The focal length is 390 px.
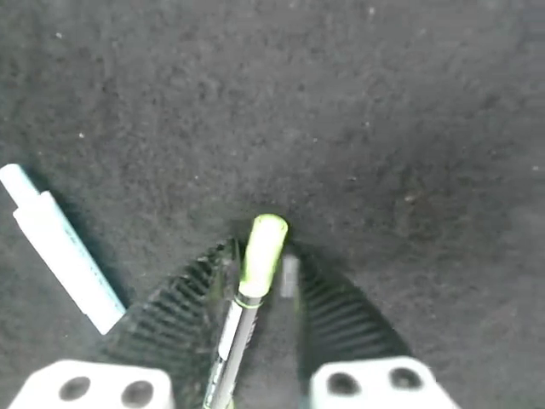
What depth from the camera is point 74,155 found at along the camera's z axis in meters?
0.11

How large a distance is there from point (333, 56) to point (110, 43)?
0.177 ft

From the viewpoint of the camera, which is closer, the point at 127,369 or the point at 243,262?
the point at 127,369

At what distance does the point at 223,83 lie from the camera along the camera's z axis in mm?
96

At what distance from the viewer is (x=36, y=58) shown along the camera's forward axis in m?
0.10

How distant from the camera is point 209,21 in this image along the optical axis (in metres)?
0.09

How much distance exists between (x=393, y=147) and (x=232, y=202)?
47mm

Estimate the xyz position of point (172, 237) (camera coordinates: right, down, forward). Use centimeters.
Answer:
(-3.1, 1.2, 12.5)

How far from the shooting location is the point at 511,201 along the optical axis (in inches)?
3.98

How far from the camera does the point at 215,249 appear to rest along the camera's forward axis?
0.395 feet

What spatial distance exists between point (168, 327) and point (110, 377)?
1.8 centimetres

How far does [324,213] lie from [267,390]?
0.10 meters

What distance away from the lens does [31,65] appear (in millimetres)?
100

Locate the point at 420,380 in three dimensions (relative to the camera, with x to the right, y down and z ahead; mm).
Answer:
(30, 36, 77)

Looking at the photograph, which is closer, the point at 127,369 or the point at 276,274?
the point at 127,369

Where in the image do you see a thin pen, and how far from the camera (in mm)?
[263,235], 118 mm

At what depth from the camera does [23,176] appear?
119 millimetres
